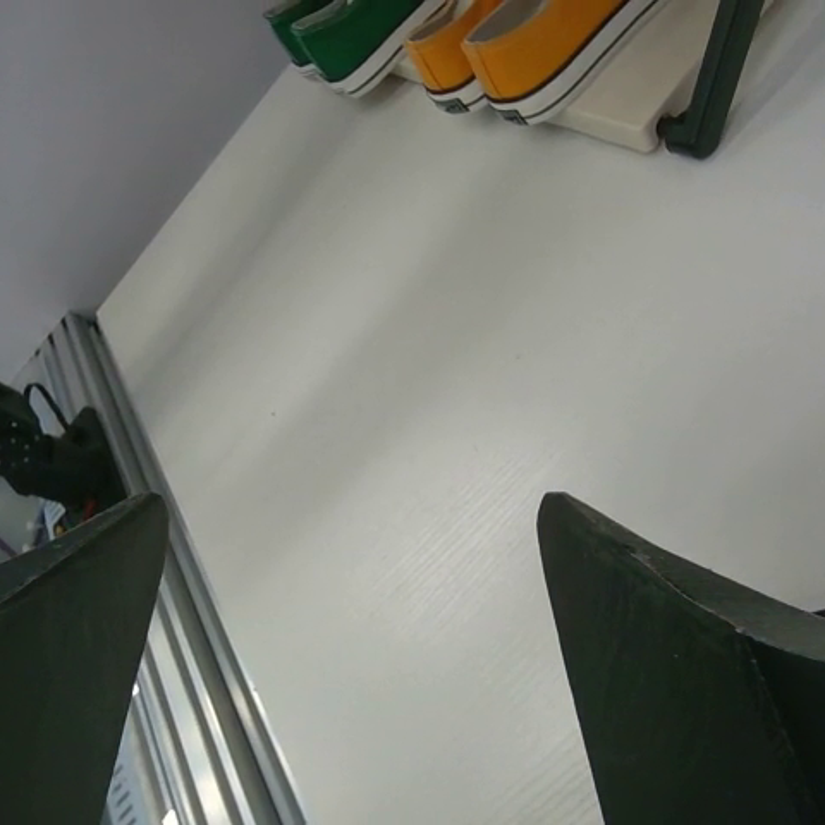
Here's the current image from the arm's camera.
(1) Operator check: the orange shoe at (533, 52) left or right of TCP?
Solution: right
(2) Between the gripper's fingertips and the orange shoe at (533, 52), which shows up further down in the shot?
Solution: the gripper's fingertips
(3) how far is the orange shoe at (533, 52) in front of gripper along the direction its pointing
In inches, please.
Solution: 15.2
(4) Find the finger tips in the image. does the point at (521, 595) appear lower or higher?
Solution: lower
